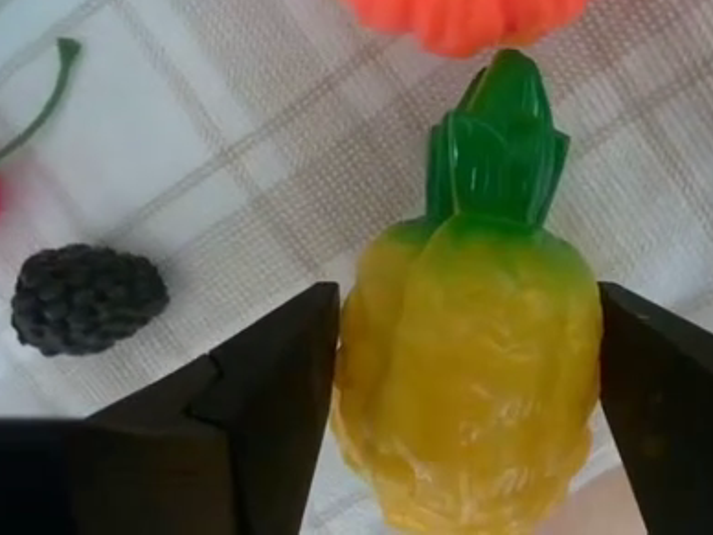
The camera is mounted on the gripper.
Operator: If I rotate the picture 270 degrees clockwise, is the gripper above or below the blackberry?
Robot: above
Operator: If a printed copy of the photo were rotated by 180 degrees twice, where would the blackberry be, right or left?
Robot: left
Operator: If the photo were flipped vertically, which side would the yellow toy pineapple be on, left or right?
Robot: right
